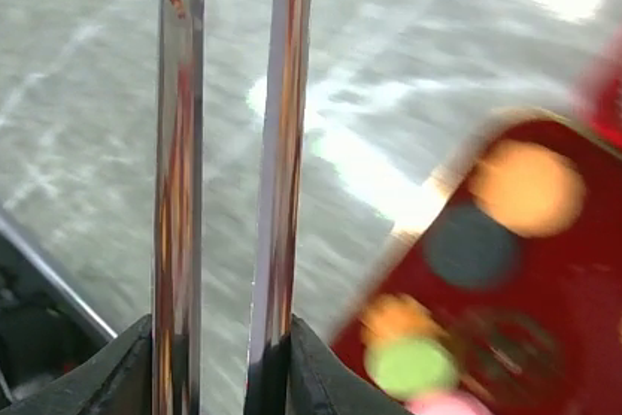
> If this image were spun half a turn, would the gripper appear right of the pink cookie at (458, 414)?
yes
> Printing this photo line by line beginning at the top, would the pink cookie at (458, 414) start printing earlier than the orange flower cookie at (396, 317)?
no
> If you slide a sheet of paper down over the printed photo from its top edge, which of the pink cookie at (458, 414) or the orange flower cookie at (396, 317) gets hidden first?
the orange flower cookie
